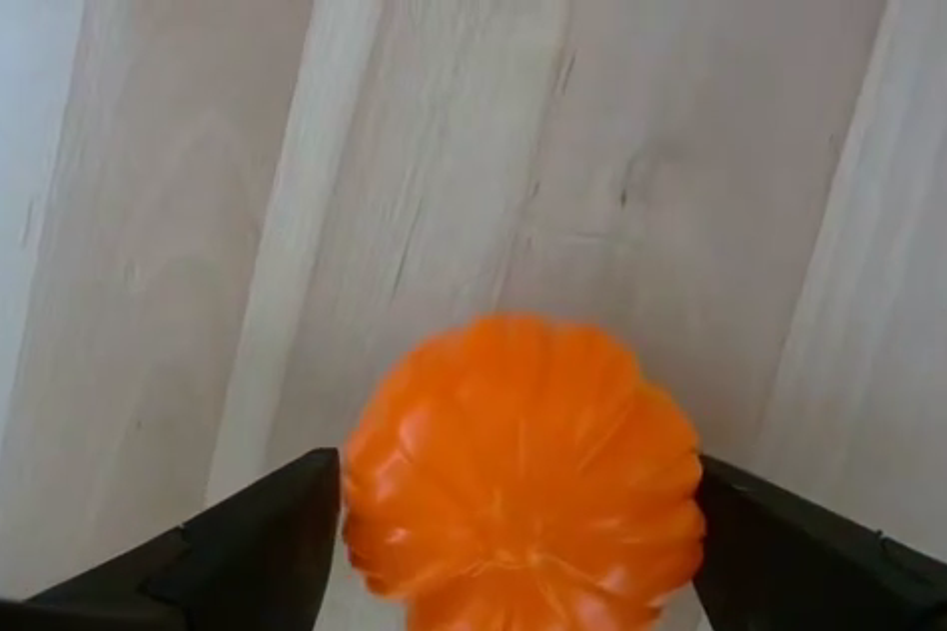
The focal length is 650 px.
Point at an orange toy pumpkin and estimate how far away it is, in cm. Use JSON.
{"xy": [524, 522], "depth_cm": 8.5}
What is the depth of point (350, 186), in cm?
11.2
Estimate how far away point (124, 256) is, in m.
0.120
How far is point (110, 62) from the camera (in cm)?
11.9
